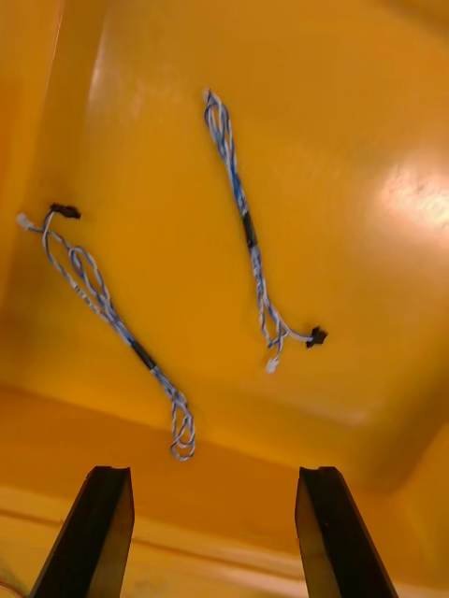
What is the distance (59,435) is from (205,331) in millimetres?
107

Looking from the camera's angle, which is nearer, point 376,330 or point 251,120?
point 251,120

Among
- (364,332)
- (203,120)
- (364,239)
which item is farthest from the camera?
(364,332)

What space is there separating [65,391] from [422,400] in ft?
0.771

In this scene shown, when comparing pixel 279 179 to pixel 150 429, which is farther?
pixel 150 429

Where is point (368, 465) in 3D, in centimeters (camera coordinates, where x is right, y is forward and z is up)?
(11.0, 26.6, -12.1)

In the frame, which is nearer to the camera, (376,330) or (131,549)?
(131,549)

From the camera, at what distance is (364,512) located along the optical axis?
0.255 meters

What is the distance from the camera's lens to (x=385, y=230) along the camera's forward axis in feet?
0.671

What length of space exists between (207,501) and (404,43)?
26.2 centimetres

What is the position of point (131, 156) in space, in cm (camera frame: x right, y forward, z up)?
(-4.3, 18.7, 7.2)

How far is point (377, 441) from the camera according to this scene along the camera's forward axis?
10.16 inches

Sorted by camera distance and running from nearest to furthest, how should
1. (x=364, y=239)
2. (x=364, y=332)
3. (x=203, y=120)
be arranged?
(x=203, y=120) < (x=364, y=239) < (x=364, y=332)

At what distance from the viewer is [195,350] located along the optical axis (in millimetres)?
226

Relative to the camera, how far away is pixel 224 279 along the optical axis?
0.692 ft

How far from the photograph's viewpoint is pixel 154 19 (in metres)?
0.168

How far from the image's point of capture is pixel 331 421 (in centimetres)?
25.0

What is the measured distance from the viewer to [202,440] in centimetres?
25.0

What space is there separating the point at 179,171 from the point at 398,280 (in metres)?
0.140

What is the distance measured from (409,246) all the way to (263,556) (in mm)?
192

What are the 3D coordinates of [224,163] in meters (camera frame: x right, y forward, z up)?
(0.004, 0.189, 0.069)

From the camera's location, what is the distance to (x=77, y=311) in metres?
0.215

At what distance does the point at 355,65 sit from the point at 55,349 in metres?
0.224
